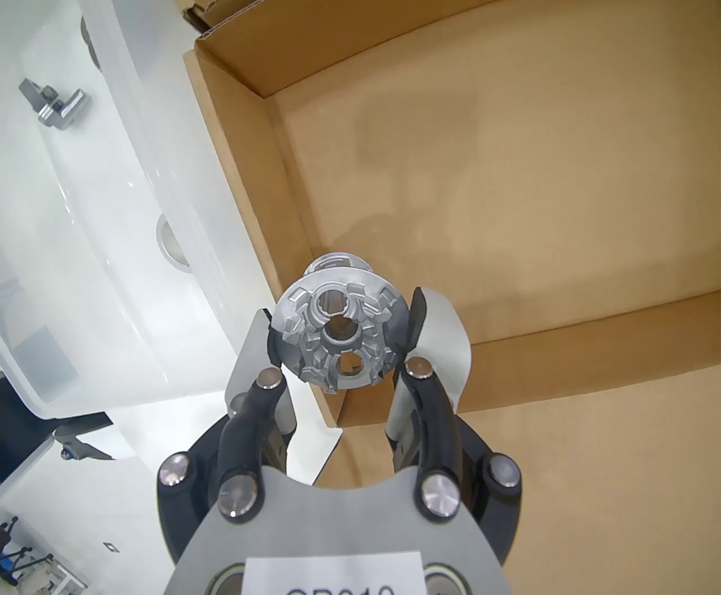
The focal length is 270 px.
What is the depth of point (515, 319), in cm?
18.1
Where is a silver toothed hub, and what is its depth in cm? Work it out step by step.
Location: (339, 323)
Edges: (298, 376), (383, 279)
Size in pixels = √((383 - 298)² + (376 - 279)²) = 129 px
Real size ≈ 5.1 cm
Distance from the camera = focal length × real size / size in pixels = 270 × 5.1 / 129 = 10.7 cm
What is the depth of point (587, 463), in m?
0.137
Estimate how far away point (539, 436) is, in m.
0.139
